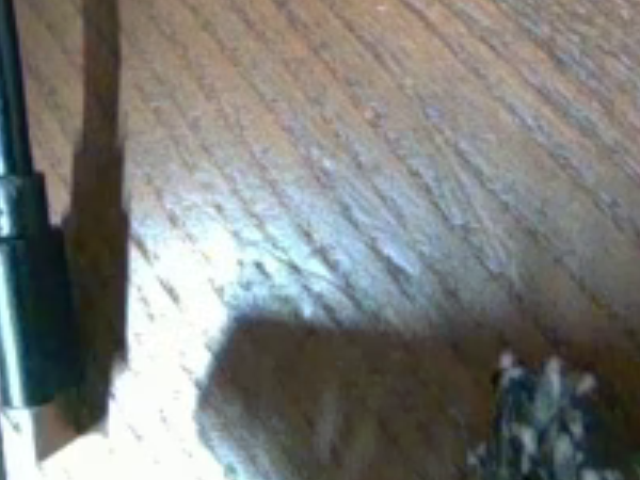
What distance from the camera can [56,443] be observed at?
122 millimetres

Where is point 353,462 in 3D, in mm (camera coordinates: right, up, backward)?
(3, -22, -109)

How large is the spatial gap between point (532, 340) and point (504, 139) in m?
0.019

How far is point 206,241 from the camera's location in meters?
0.114

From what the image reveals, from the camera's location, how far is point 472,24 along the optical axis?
0.338ft

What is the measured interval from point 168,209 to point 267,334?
1.8cm

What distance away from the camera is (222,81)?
0.113 metres

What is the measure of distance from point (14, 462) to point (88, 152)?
0.038 m

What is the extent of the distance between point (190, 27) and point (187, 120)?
11mm

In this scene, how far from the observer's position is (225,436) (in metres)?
0.114

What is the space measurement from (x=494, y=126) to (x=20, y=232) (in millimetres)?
52

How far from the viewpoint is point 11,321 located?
0.113 meters

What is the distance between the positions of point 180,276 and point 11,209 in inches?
0.79

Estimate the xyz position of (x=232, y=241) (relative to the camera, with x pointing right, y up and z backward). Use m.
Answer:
(-0.010, 0.000, -0.113)

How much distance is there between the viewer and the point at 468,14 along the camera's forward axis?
0.103 m

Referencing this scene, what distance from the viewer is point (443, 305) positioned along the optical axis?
0.344 feet

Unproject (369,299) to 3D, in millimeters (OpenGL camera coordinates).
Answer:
(5, -6, -107)

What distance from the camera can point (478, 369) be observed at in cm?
10.4
